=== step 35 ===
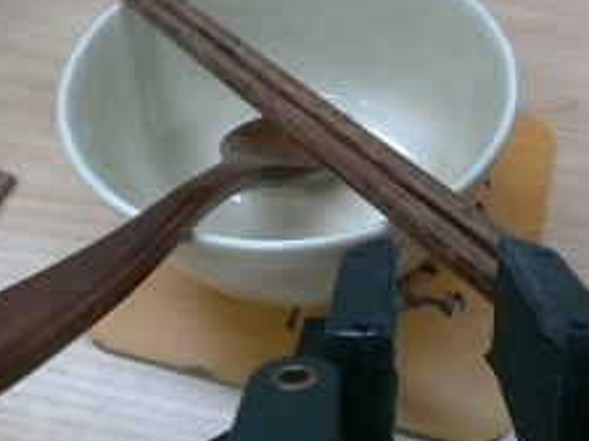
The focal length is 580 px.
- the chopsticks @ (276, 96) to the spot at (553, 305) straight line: 9.1 cm.
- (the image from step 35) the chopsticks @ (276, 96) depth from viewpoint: 14.4 cm.
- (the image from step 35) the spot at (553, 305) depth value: 7.3 cm.
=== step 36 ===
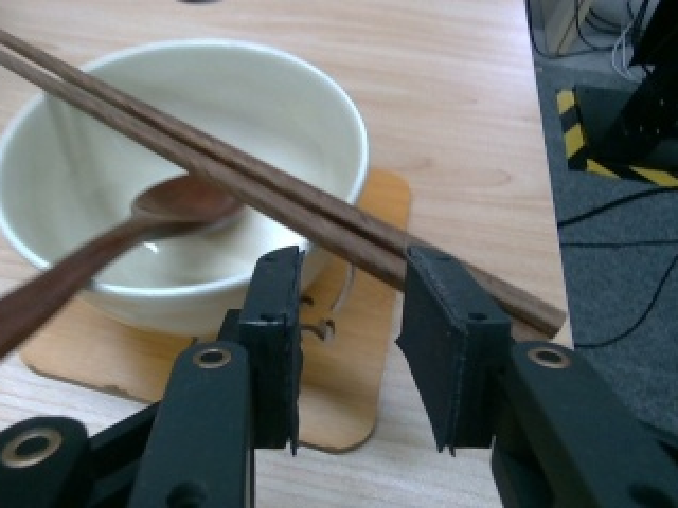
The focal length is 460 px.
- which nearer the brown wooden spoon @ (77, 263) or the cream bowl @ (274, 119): The brown wooden spoon.
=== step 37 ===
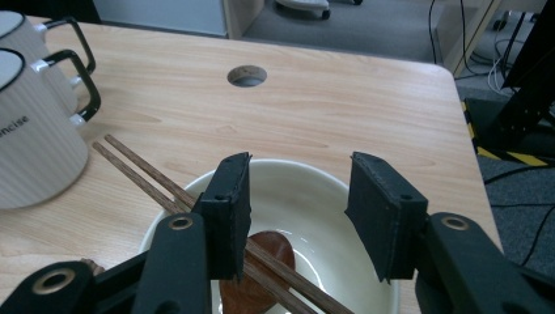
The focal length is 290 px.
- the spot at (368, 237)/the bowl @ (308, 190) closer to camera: The spot at (368, 237).
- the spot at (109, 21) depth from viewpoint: 165.2 cm.
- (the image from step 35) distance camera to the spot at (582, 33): 26.1 cm.
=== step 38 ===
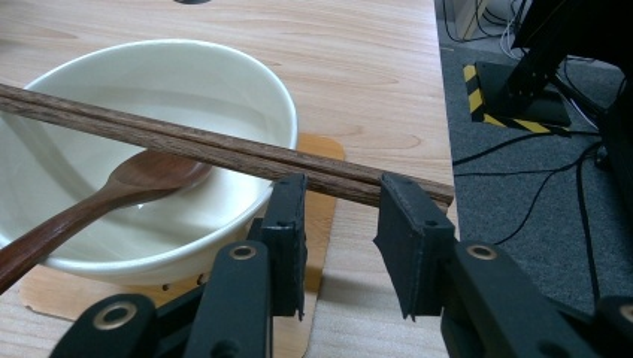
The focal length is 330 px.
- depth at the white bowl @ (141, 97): 17.3 cm.
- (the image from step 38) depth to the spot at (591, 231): 90.1 cm.
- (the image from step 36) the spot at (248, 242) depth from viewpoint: 21.1 cm.
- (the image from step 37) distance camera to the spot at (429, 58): 148.0 cm.
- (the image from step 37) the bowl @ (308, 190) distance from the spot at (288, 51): 27.5 cm.
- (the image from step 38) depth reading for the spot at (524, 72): 111.3 cm.
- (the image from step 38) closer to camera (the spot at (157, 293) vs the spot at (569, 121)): The spot at (157, 293).
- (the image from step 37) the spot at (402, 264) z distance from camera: 7.5 cm.
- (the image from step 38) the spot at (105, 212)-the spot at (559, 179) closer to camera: The spot at (105, 212).
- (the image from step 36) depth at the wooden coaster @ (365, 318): 19.1 cm.
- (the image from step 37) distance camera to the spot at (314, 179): 16.8 cm.
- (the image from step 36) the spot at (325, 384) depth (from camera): 17.3 cm.
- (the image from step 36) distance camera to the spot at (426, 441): 16.6 cm.
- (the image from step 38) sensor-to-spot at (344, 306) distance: 16.1 cm.
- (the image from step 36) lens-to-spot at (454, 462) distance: 16.3 cm.
